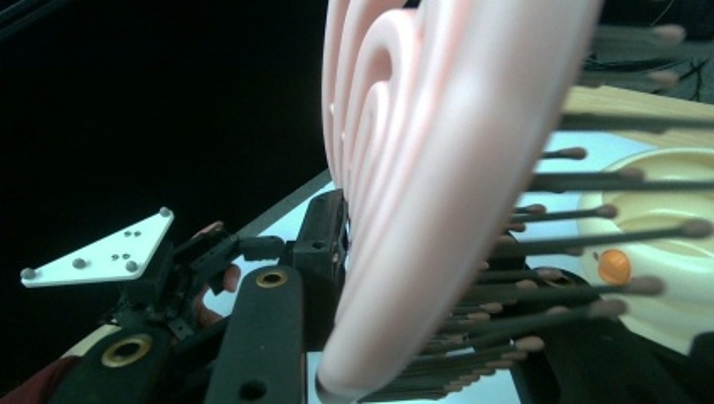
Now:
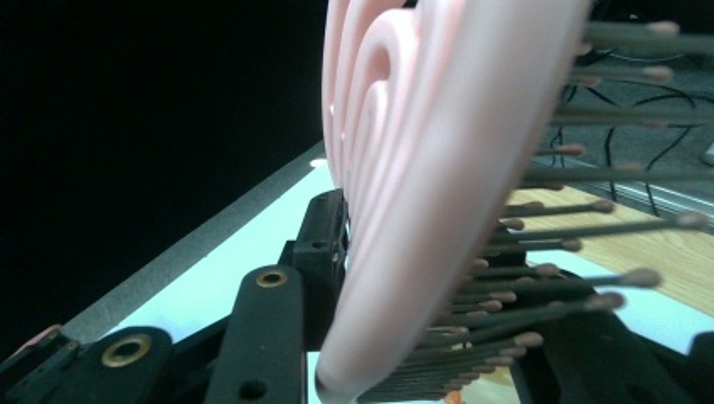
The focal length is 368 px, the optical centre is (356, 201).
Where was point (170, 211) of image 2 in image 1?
[273, 173]
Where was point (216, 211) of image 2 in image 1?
[312, 175]
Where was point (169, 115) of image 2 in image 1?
[275, 80]
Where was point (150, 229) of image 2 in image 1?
[256, 189]
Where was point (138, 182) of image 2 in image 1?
[248, 144]
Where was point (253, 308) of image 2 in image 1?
on the gripper
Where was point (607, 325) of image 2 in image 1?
on the gripper
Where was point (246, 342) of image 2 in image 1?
on the gripper
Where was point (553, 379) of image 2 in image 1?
on the gripper
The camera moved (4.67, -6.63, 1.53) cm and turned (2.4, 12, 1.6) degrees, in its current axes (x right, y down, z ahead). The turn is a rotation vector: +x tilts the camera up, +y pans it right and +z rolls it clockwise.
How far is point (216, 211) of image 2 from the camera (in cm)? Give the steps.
Match in image 1: (312, 175)
Lens distortion: small
With the camera's turn undone = (312, 175) rotated by (-2.4, -12, -1.6) degrees = (230, 192)
Parallax in y = 192 - 211 = -19 px
Pixels from centre = 192 - 201 = -9 px
Depth = (focal length × move down - pixels from centre × move ahead) / parallax = (368 × (-6.63) - (-9) × 1.53) / (-19) = (-2439.84 - (-13.77)) / (-19) = -2426.07 / (-19) = 127.7 cm
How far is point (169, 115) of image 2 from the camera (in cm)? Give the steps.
Match in image 1: (275, 80)
Lens distortion: small
With the camera's turn undone = (275, 80) rotated by (-2.4, -12, -1.6) degrees = (187, 92)
Parallax in y = 92 - 115 = -23 px
Pixels from centre = 92 - 201 = -109 px
Depth = (focal length × move down - pixels from centre × move ahead) / parallax = (368 × (-6.63) - (-109) × 1.53) / (-23) = (-2439.84 - (-166.77)) / (-23) = -2273.07 / (-23) = 98.8 cm
